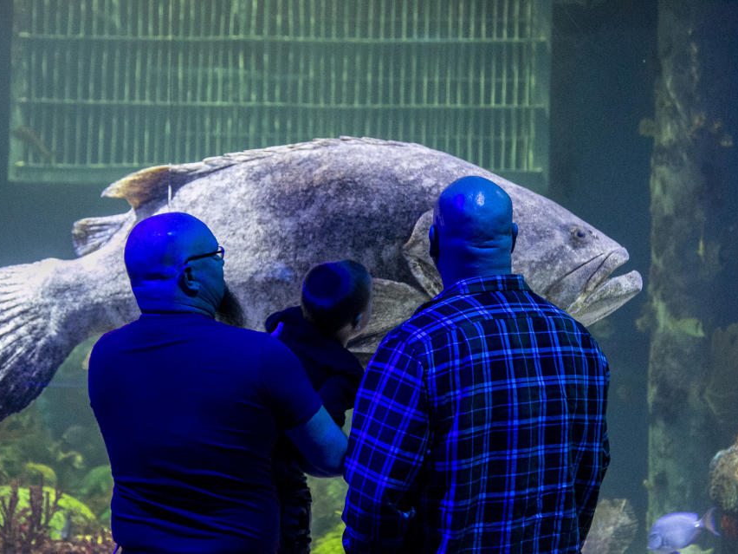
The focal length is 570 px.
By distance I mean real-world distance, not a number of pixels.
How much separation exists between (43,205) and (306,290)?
20.3ft

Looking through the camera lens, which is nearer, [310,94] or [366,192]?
[366,192]

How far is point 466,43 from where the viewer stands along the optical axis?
5.47m

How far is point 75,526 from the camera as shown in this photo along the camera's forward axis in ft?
17.8

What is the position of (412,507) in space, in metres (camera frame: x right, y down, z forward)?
(0.09, 0.47, 1.16)

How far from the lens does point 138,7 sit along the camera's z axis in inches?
220

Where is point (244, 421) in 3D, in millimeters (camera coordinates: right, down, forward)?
(-266, 309, 1217)

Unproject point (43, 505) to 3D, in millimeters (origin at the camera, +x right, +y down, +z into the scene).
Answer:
(-3101, 2180, 5383)

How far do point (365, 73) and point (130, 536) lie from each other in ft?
16.9

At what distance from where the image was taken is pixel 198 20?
18.1 ft

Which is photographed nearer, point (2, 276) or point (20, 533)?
point (2, 276)

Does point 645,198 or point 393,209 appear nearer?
point 393,209

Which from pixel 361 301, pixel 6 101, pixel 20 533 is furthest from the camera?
pixel 6 101

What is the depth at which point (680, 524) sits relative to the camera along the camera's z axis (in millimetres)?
5385

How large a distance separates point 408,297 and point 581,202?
5091 millimetres

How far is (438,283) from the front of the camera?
2170 mm

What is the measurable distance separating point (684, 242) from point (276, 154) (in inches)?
222

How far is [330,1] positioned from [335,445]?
5217 mm

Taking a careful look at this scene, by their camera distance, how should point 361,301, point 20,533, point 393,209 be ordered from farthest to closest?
point 20,533
point 393,209
point 361,301

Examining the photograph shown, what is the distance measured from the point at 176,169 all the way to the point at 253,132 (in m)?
3.29

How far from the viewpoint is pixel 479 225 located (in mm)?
1227

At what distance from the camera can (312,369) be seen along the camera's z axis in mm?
1517

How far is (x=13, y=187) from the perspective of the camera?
655 centimetres
